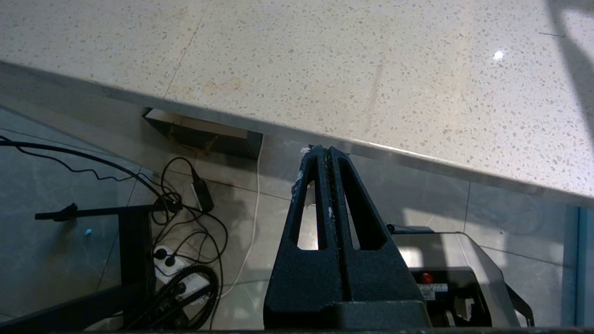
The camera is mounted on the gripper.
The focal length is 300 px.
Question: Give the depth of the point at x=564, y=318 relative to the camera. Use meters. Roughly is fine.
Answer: The depth is 0.96 meters.

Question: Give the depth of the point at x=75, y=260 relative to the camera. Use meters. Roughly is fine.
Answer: The depth is 1.10 meters.

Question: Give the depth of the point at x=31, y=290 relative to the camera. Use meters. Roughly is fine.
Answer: The depth is 1.09 meters.

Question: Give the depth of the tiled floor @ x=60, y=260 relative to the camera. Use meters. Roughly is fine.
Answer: The depth is 1.10 meters.

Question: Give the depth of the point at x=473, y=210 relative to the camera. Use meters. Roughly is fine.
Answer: The depth is 1.02 meters.

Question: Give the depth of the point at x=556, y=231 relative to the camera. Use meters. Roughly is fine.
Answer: The depth is 1.01 meters.

